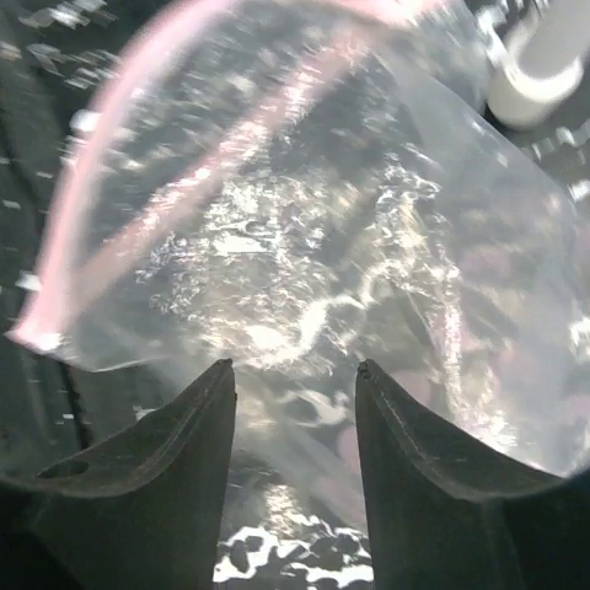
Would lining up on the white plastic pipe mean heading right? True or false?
True
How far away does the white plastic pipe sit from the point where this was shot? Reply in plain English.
It's about 201mm away.
